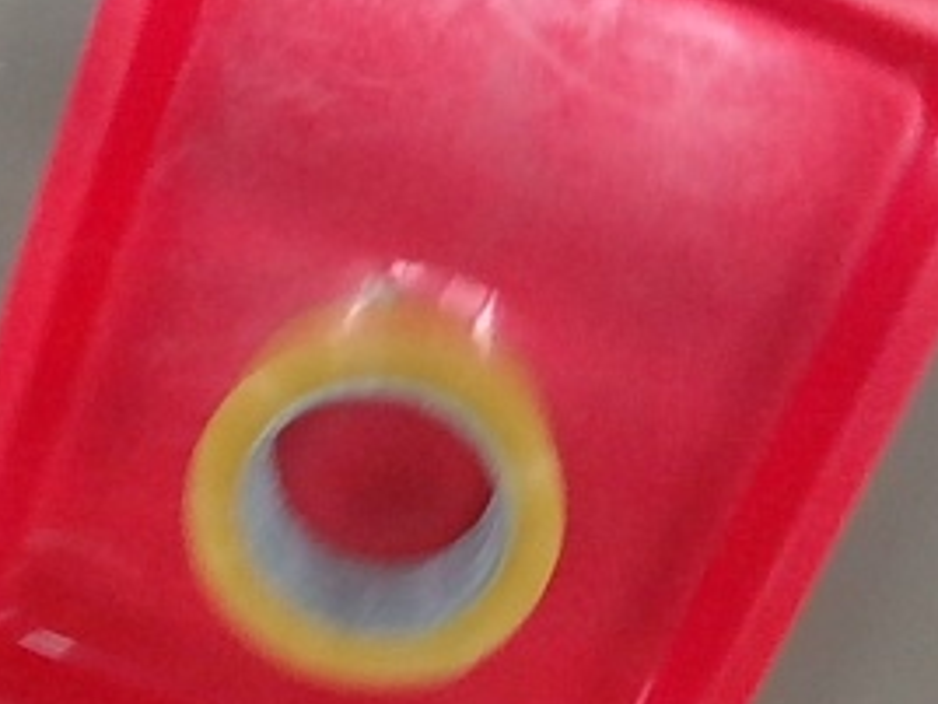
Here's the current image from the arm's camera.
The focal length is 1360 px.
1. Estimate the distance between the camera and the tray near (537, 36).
roughly 16.1 inches
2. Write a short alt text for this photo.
A roll of yellowish tape sits inside a red plastic tray on a grey surface.
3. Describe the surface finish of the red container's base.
Smooth and glossy, with pale reflections
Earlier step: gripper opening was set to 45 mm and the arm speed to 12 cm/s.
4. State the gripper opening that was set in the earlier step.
The gripper opening was set to 45 mm.
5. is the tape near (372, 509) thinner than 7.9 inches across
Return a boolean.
true
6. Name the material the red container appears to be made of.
Shiny plastic
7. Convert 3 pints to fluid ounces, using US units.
Three US pints equal 48 US fluid ounces.
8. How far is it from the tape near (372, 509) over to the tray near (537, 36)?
roughly 6.4 inches
